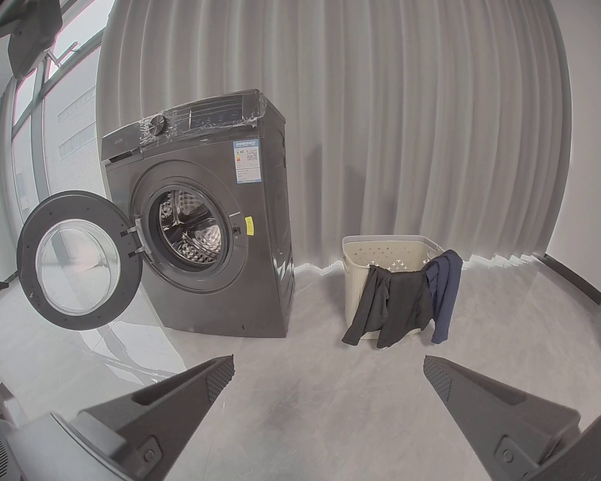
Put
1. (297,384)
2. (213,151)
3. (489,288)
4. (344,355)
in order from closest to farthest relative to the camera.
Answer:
1. (213,151)
2. (297,384)
3. (344,355)
4. (489,288)

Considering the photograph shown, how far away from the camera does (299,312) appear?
92.9 cm

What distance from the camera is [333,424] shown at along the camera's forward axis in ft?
1.46

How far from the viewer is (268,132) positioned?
0.56 meters

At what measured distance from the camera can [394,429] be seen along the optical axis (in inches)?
15.58

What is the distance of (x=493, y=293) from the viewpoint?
0.87 meters

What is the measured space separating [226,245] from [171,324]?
543mm

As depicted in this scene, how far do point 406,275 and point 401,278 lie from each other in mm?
19

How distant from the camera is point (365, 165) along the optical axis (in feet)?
3.27

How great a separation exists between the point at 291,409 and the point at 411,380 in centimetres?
41.6

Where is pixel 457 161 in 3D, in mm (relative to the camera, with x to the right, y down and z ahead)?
(898, -487, 941)

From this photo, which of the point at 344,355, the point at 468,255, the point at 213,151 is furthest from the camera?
the point at 468,255

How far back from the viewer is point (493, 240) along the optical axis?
43.20 inches

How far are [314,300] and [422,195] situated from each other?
86.7cm

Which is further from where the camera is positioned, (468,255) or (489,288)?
(468,255)

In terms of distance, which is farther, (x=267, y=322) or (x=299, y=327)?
(x=299, y=327)

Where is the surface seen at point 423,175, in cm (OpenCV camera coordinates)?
(69.3, -38.4, 101.3)

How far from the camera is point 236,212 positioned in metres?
0.58

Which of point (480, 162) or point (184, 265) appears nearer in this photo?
point (184, 265)

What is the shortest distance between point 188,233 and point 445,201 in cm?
146.4

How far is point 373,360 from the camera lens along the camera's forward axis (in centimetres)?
63.9

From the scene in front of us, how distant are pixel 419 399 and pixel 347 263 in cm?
52.4

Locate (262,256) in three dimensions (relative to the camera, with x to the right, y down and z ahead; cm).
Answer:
(-11.6, 4.9, 62.4)
